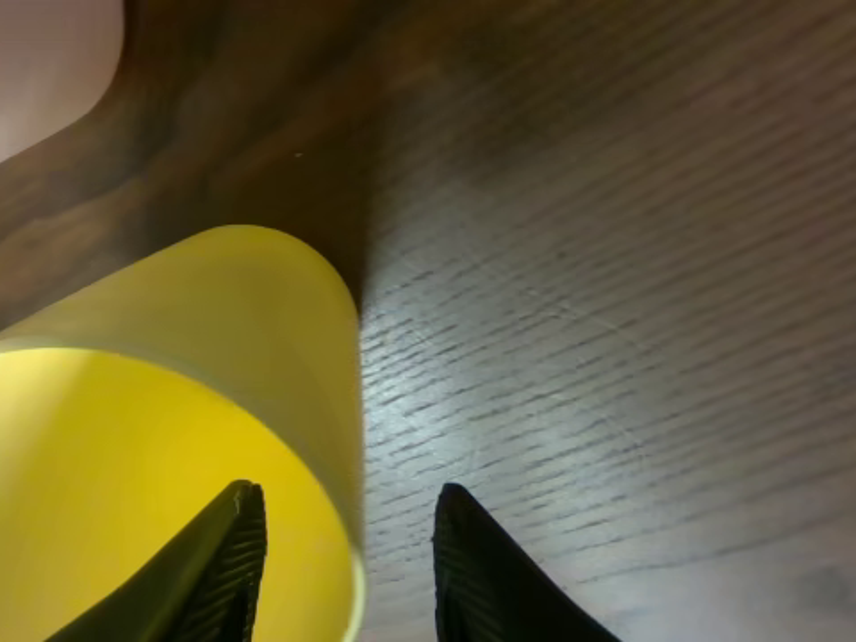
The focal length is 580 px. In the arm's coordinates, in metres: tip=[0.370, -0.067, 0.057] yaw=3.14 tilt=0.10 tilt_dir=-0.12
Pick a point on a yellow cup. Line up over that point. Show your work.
Yellow cup: at (243, 332)
Going straight down, the gripper lands at: (341, 531)
Offset right in the picture: about -0.016 m
Offset up in the picture: about 0.031 m
Picture right, in the arm's axes = (cos(yaw), sin(yaw)) = (cos(3.14), sin(3.14)) = (-1.000, 0.002)
Picture up, in the arm's axes = (-sin(yaw), cos(yaw)) = (-0.002, -1.000)
Move = offset right * picture right + offset up * picture up = -0.016 * (-1.000, 0.002) + 0.031 * (-0.002, -1.000) = (0.016, -0.031) m
Goal = tip + move = (0.370, -0.067) + (0.016, -0.031) = (0.386, -0.098) m
Distance to move = sqrt(0.016^2 + (-0.031)^2) = 0.035 m
Lined up before moving (within 0.02 m)? 0.035 >= 0.02, so no
